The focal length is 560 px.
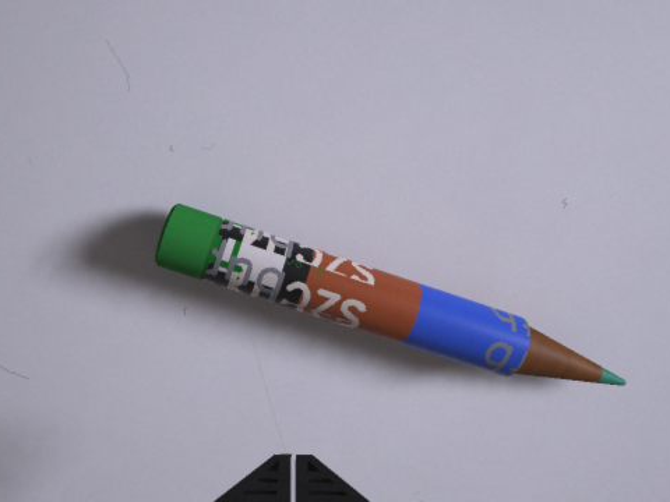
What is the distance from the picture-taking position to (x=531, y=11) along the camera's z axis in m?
0.17

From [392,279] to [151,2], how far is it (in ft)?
0.34

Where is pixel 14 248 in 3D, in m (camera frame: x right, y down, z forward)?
(-0.096, -0.001, 0.164)

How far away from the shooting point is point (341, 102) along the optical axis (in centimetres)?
16.5

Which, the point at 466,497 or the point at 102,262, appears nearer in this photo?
the point at 102,262

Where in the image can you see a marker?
[365, 299]

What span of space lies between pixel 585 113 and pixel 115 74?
138mm

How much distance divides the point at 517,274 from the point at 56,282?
0.14 metres

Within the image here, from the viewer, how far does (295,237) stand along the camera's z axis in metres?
0.17

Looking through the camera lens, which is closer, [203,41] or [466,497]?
[203,41]

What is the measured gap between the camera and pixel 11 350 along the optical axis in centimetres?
17.0

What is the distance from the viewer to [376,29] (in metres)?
0.16

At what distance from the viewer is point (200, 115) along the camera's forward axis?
161 millimetres

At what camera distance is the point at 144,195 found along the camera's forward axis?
0.539 feet

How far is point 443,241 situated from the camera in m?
0.18

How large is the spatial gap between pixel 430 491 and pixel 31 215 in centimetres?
15.7

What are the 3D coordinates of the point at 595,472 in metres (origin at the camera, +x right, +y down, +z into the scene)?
(0.088, 0.075, 0.198)
